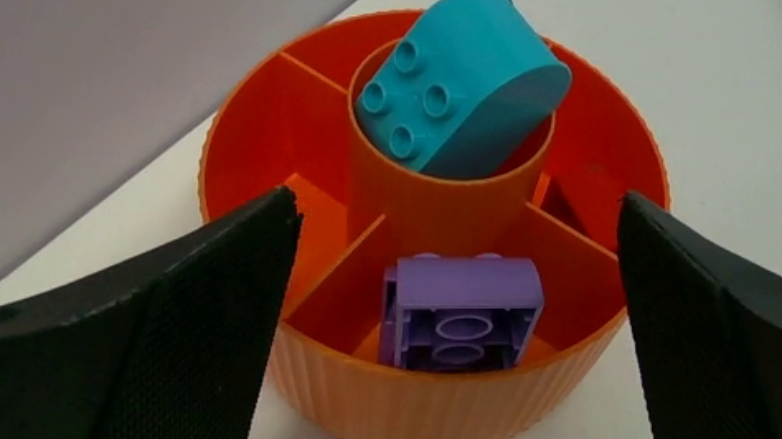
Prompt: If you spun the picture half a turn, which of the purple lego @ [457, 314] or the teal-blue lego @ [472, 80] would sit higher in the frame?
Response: The purple lego.

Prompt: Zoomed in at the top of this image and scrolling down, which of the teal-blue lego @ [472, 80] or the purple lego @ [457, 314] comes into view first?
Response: The teal-blue lego.

